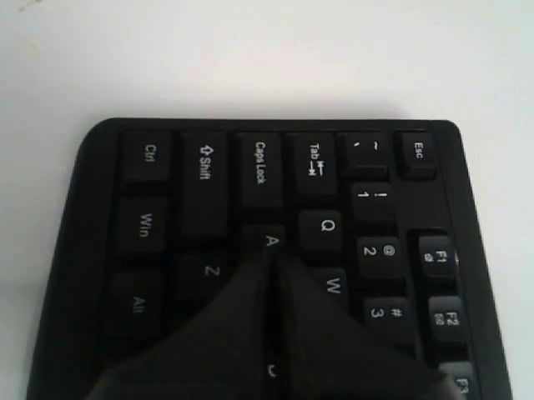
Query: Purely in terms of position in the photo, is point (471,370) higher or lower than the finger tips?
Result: lower
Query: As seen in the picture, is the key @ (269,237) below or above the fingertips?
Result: above
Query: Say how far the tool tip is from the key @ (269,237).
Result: 2.0cm
